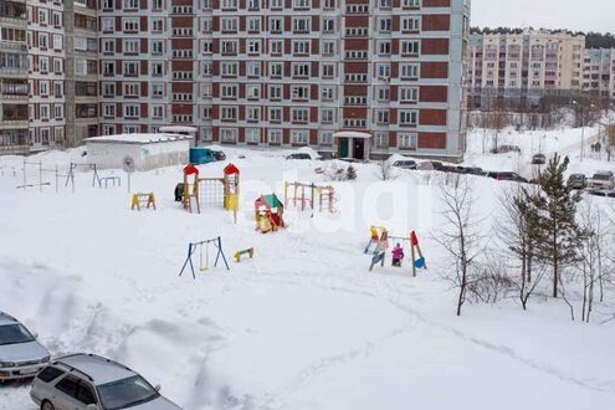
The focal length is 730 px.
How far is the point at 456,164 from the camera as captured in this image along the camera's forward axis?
6393 cm

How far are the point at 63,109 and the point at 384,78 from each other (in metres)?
31.1

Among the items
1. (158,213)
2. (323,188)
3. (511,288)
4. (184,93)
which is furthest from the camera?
(184,93)

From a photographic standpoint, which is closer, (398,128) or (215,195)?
(215,195)

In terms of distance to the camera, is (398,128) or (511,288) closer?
(511,288)

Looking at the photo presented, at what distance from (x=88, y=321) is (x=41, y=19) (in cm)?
5324

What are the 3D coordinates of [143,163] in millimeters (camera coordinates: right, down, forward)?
(-11240, -2862, 50676)

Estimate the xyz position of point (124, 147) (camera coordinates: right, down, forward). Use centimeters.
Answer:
(-1252, -397, 5070)

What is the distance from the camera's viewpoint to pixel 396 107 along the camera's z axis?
2599 inches

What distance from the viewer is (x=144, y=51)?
74.9m

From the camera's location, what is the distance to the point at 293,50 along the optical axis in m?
69.8

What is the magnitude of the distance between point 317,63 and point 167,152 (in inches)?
833

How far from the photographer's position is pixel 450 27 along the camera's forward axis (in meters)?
63.2

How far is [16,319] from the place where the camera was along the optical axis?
20210 mm

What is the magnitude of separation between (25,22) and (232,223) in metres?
40.3

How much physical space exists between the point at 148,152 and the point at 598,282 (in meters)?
35.0

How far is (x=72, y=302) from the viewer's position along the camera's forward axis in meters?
21.7

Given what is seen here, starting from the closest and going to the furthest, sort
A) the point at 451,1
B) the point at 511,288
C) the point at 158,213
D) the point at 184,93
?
the point at 511,288
the point at 158,213
the point at 451,1
the point at 184,93

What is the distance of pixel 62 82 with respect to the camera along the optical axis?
234ft

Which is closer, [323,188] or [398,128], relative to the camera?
[323,188]

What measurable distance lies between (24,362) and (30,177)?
1440 inches

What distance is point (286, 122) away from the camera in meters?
71.0

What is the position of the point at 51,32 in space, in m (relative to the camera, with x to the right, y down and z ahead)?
(-23.69, -15.95, 68.54)
